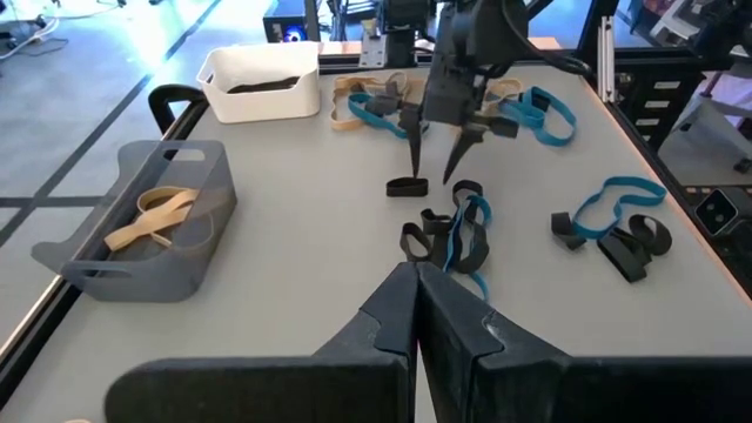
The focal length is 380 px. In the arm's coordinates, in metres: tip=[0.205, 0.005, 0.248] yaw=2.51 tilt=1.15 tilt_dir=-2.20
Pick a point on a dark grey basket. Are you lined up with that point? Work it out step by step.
Dark grey basket: pixel (153, 274)
Spot straight below the gripper: below the picture
Offset right in the picture ≈ -0.234 m
Offset up in the picture ≈ 0.159 m
Picture right, in the arm's axes = (cos(yaw), sin(yaw)) = (cos(2.51), sin(2.51)) = (-0.807, 0.590)
Picture up, in the arm's axes = (-sin(yaw), cos(yaw)) = (-0.590, -0.807)
Move = offset right × picture right + offset up × picture up = -0.234 × (-0.807, 0.590) + 0.159 × (-0.590, -0.807) = (0.095, -0.266) m
New position = tip + move = (0.205, 0.005) + (0.095, -0.266) = (0.300, -0.261) m
Distance to move = √(0.095² + (-0.266)²) = 0.282 m
Lined up (within 0.02 m)? 0.282 ≥ 0.02, so no
